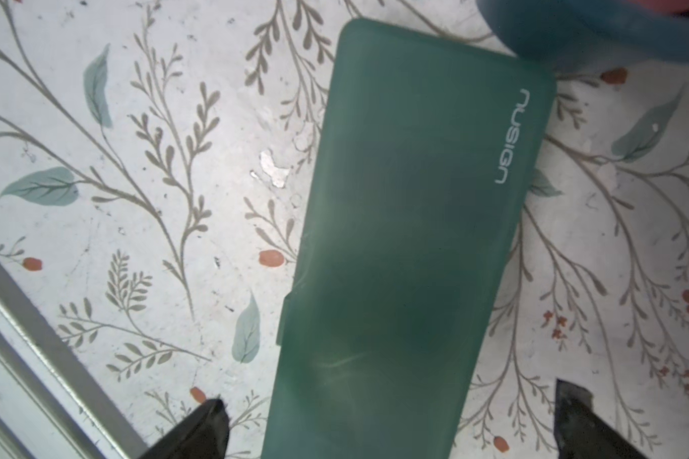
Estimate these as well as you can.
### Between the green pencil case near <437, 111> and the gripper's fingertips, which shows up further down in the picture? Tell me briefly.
The gripper's fingertips are further down in the picture.

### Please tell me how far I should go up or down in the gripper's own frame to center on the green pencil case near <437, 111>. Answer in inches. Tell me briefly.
Move the gripper 2.8 inches up.

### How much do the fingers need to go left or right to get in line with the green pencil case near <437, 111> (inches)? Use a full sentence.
In the left-right direction, the green pencil case near <437, 111> is displaced from the claw by 0.5 inches to the right.

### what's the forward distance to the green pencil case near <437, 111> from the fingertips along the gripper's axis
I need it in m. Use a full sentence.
Moving straight along its axis, the tool tip reaches the level of the green pencil case near <437, 111> after 0.046 meters.

